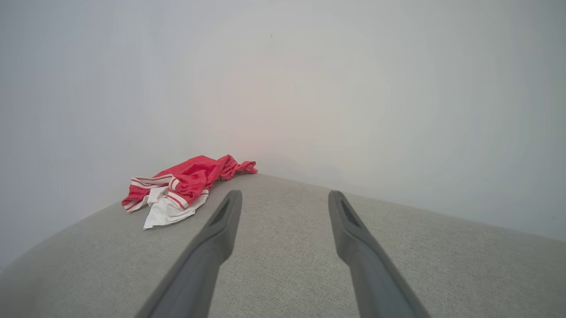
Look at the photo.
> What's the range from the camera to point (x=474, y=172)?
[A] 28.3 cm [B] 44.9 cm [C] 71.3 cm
B
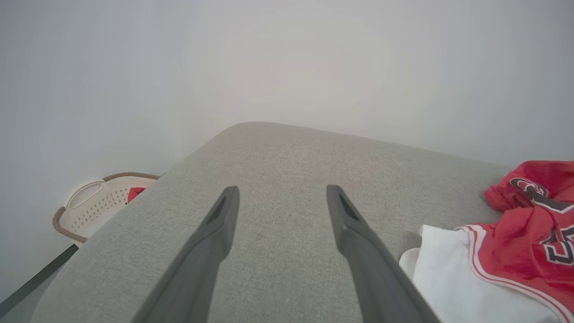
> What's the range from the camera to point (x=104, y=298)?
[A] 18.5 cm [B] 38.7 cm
A
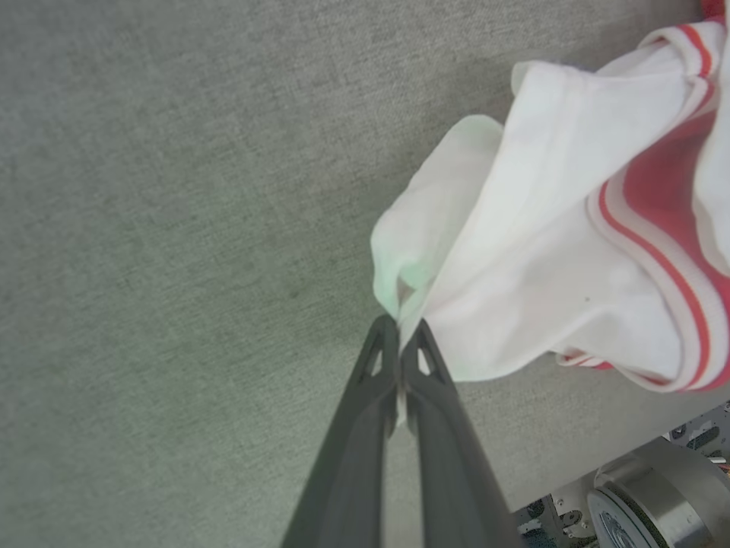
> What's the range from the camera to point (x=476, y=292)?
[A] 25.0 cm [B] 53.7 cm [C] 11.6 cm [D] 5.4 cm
C
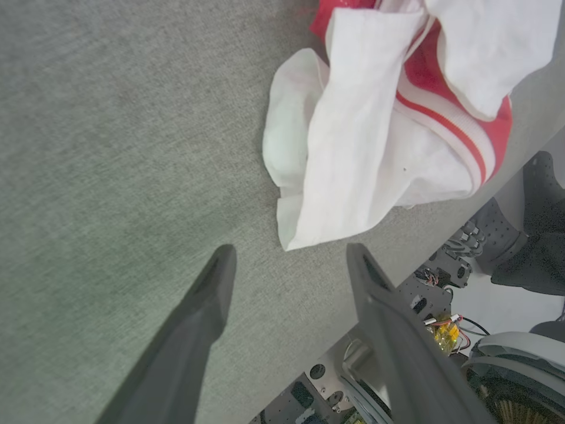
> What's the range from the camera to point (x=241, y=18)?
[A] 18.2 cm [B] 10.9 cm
B
